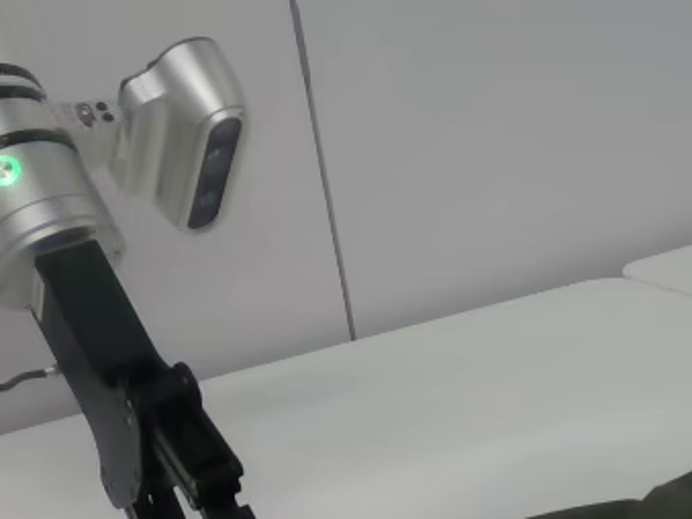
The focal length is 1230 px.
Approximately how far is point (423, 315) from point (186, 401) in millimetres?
446

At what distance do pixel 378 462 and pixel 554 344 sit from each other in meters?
0.195

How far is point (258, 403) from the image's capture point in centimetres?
75.9

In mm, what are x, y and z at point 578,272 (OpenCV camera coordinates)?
(178, 10, 938)

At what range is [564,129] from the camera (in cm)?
91.6

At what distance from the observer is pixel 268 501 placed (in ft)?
1.982

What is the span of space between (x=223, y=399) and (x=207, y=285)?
0.094m

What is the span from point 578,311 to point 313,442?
0.246 metres

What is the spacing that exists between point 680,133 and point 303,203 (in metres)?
0.308

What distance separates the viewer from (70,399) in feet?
2.666

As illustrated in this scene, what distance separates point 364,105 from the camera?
86.1cm

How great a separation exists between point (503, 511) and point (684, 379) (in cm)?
18.0

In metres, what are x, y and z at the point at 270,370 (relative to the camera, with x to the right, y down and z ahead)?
(-0.051, 0.074, 0.824)

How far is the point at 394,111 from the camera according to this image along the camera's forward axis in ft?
2.851

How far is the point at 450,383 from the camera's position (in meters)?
0.735

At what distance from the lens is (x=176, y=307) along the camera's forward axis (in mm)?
834

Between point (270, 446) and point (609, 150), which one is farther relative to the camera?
point (609, 150)

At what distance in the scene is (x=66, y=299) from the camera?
0.478 m

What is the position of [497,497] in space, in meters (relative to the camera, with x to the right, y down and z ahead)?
(0.069, 0.109, 0.559)

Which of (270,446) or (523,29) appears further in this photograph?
(523,29)
